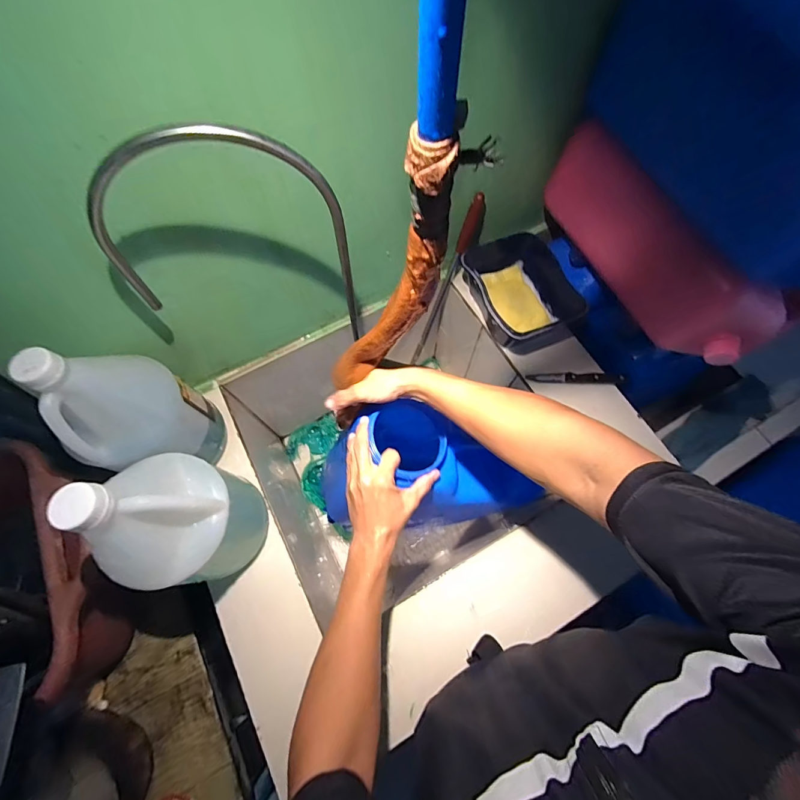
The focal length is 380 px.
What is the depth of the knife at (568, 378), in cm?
67.6
